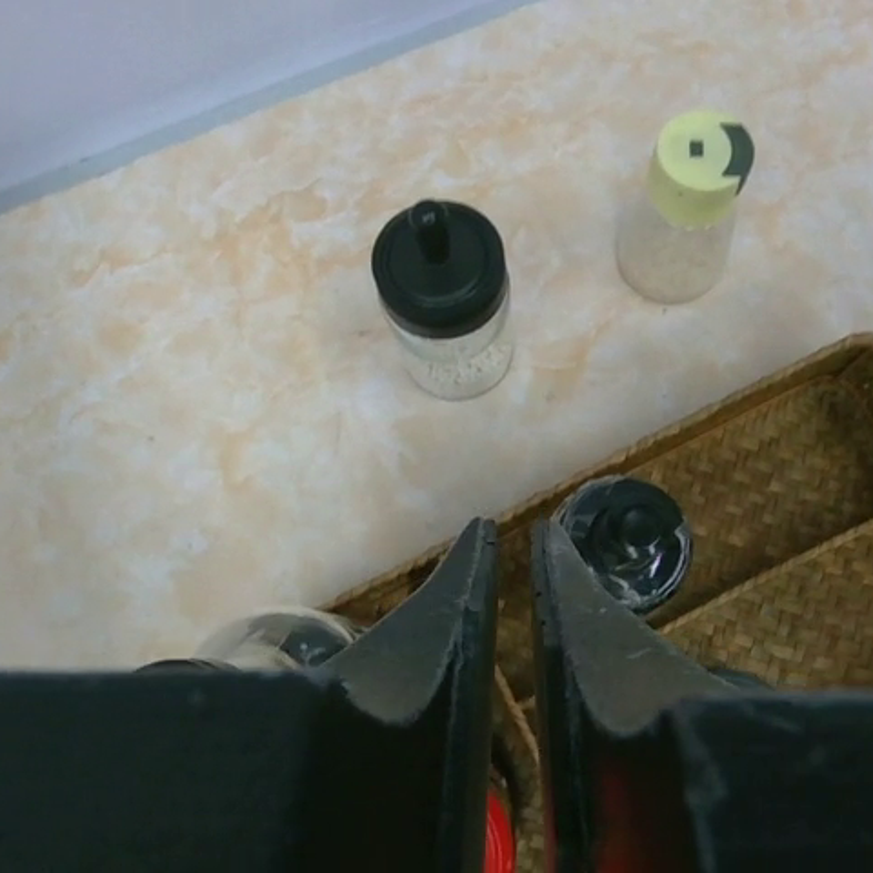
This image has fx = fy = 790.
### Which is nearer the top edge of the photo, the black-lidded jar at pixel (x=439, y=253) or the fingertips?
The black-lidded jar at pixel (x=439, y=253) is closer to the top edge than the fingertips.

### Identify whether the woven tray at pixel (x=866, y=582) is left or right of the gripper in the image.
Right, I think.

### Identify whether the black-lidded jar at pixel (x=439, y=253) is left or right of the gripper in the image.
Left, I think.

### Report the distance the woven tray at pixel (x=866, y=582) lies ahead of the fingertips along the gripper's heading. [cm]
Roughly 13.1 cm.

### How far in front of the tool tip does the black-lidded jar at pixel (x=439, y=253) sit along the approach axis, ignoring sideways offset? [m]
About 0.208 m.

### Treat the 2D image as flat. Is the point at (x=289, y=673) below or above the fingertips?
The point at (x=289, y=673) appears below the fingertips in the 2D image.

